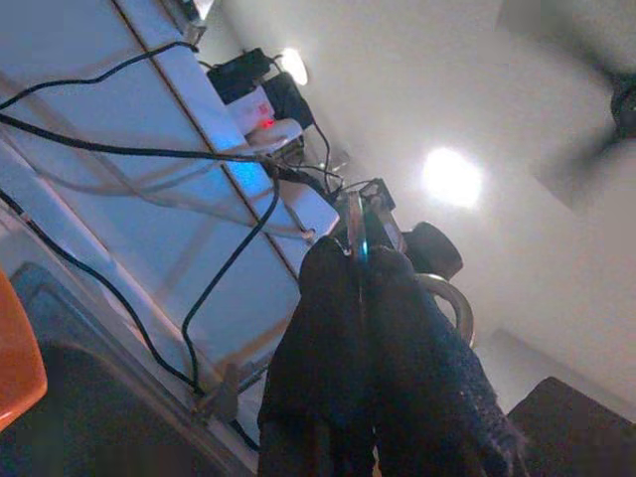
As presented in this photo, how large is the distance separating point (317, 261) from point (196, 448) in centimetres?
44.9

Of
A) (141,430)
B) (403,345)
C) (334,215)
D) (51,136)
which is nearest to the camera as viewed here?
(403,345)

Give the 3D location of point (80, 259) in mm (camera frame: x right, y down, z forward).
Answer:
(-261, 19, 431)

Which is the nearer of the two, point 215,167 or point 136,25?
point 136,25

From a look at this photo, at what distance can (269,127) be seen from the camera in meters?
0.490

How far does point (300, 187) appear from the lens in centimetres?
49.4

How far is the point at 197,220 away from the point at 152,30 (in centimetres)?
20.6

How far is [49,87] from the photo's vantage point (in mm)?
374

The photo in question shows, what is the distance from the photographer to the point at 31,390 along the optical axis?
6.51 inches

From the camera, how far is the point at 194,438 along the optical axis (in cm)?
45.2

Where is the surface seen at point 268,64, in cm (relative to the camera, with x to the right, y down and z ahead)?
(-6.6, -23.0, 51.0)

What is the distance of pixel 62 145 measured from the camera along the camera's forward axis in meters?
0.404

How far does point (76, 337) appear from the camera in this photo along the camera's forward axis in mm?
358

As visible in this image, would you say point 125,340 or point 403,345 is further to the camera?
point 125,340

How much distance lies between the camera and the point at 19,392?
6.39 inches

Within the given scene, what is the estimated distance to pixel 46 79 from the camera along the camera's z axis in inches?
14.62

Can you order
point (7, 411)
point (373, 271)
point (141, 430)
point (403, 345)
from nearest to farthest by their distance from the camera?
point (403, 345) < point (373, 271) < point (7, 411) < point (141, 430)

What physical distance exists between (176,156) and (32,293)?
170 millimetres

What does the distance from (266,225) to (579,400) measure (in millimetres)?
531

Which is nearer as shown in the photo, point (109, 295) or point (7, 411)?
point (7, 411)

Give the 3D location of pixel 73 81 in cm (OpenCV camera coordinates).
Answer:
(-23.6, -15.3, 37.5)

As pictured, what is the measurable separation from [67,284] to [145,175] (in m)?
0.139

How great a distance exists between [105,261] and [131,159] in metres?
0.120
